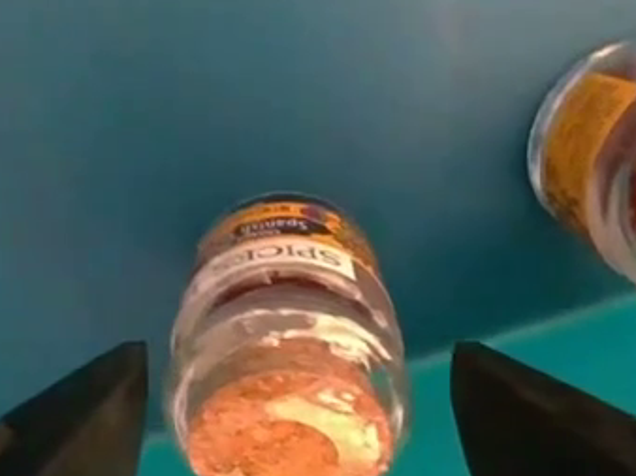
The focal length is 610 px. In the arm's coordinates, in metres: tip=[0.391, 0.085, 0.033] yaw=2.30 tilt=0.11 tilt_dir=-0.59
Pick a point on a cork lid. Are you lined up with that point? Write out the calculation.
Cork lid: at (290, 441)
Where the gripper would land: (302, 362)
Offset right in the image ≈ -0.002 m
Offset up in the image ≈ 0.003 m
Image right, in the arm's axes = (cos(yaw), sin(yaw)) = (cos(2.30), sin(2.30)) = (-0.666, 0.746)
Image up, in the arm's axes = (-sin(yaw), cos(yaw)) = (-0.746, -0.666)
Move = offset right × image right + offset up × image up = -0.002 × (-0.666, 0.746) + 0.003 × (-0.746, -0.666) = (-0.001, -0.003) m
Goal = tip + move = (0.391, 0.085) + (-0.001, -0.003) = (0.390, 0.082) m
Length of the move = √((-0.001)² + (-0.003)²) = 0.003 m
Lined up (within 0.02 m)? 0.003 < 0.02, so yes
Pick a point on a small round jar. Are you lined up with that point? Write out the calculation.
Small round jar: at (286, 397)
Where the gripper would land: (302, 362)
Offset right in the image ≈ -0.003 m
Offset up in the image ≈ 0.009 m, ignoring height (the point only appears below the landing spot because of the viewpoint)
Image right, in the arm's axes = (cos(yaw), sin(yaw)) = (cos(2.30), sin(2.30)) = (-0.666, 0.746)
Image up, in the arm's axes = (-sin(yaw), cos(yaw)) = (-0.746, -0.666)
Move = offset right × image right + offset up × image up = -0.003 × (-0.666, 0.746) + 0.009 × (-0.746, -0.666) = (-0.005, -0.008) m
Goal = tip + move = (0.391, 0.085) + (-0.005, -0.008) = (0.386, 0.077) m
Length of the move = √((-0.005)² + (-0.008)²) = 0.009 m
Lined up (within 0.02 m)? 0.009 < 0.02, so yes
